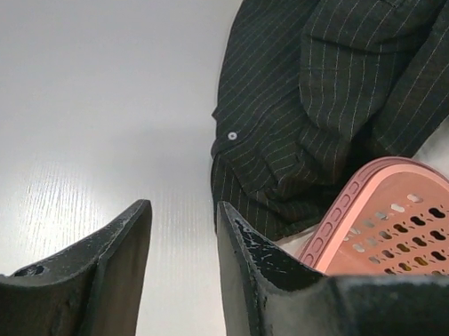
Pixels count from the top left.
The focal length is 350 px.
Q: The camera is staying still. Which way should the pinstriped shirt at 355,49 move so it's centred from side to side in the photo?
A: left
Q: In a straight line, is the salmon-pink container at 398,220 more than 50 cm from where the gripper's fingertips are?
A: no
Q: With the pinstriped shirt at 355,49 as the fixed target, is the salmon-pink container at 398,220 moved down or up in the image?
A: up
